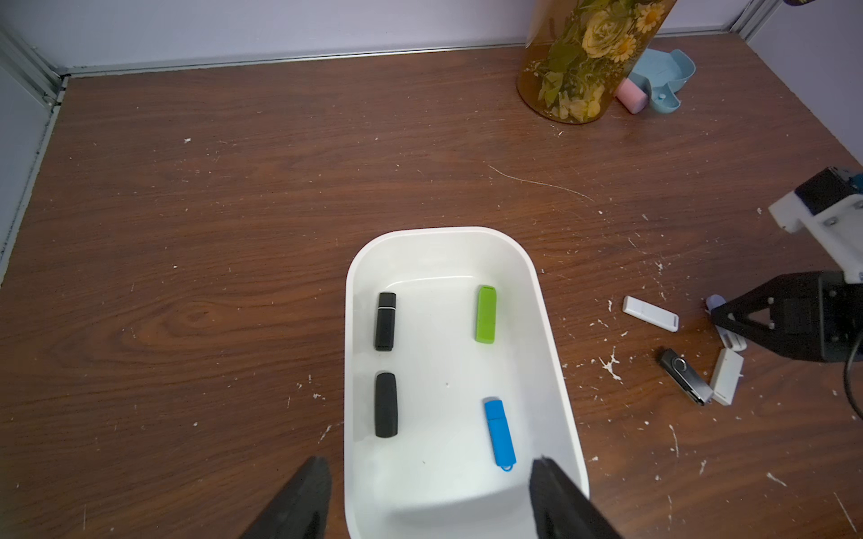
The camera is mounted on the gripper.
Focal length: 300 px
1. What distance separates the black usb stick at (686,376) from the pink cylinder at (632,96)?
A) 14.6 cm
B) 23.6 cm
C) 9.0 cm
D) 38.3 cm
D)
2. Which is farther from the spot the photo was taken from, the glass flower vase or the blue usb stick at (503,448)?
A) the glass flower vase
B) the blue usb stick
A)
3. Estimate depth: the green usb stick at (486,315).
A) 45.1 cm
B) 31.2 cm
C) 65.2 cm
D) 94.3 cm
B)
